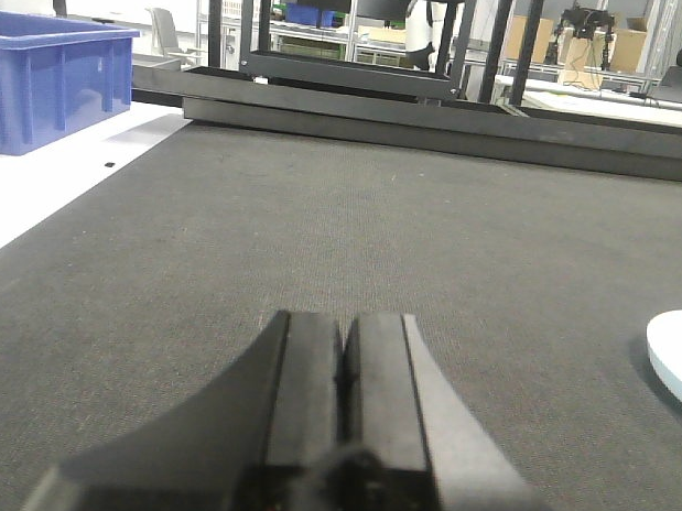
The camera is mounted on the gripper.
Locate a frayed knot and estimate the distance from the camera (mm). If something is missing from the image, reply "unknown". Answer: unknown
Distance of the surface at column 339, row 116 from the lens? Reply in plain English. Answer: Roughly 985 millimetres.
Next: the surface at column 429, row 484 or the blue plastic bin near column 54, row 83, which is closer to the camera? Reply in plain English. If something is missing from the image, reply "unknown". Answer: It looks like the surface at column 429, row 484 is nearer.
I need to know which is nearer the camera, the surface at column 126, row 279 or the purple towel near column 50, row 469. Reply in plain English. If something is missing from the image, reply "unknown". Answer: unknown
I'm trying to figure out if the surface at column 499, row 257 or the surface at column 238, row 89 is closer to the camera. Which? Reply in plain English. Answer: Should be the surface at column 499, row 257.
